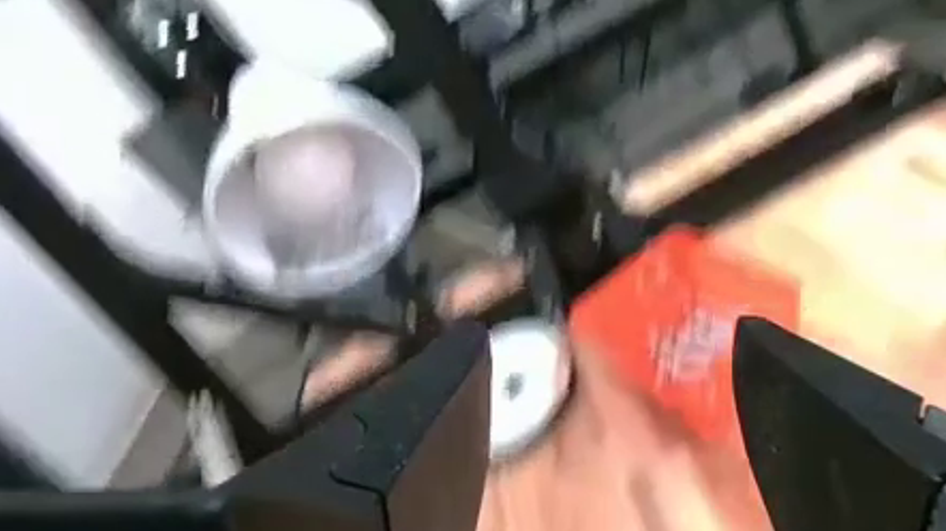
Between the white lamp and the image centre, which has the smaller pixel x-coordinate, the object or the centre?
The object

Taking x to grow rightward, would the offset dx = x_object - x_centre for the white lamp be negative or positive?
Negative

